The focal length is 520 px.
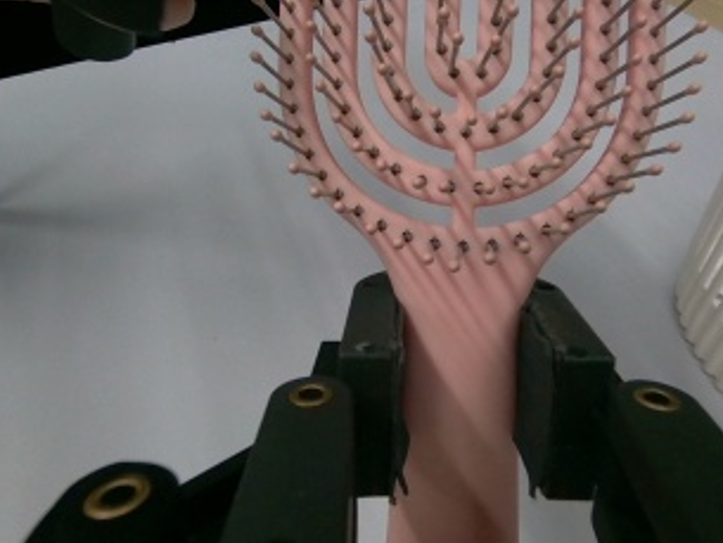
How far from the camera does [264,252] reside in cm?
26.6

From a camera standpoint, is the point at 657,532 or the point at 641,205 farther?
the point at 641,205

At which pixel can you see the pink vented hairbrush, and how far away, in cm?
[458,347], 8.6 cm

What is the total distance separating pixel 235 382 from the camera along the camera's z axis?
0.219m

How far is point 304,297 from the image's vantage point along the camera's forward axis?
24.4 centimetres

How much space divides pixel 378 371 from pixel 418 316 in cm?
1.8

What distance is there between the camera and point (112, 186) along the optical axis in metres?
0.311

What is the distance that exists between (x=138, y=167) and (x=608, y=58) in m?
0.299

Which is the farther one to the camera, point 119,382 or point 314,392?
point 119,382

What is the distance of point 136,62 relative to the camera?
1.322 feet

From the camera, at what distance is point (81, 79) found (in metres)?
0.395

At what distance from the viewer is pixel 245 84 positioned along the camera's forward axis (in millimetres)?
372

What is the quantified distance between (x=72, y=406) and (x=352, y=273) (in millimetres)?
130

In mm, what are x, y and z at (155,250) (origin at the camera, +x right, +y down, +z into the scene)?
(-105, -11, 274)

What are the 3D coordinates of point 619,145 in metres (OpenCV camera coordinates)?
(0.041, -0.020, 0.078)

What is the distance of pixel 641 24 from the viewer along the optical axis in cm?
7.2

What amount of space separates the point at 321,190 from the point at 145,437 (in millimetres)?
163

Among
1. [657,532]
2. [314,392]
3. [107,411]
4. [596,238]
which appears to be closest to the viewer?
[657,532]
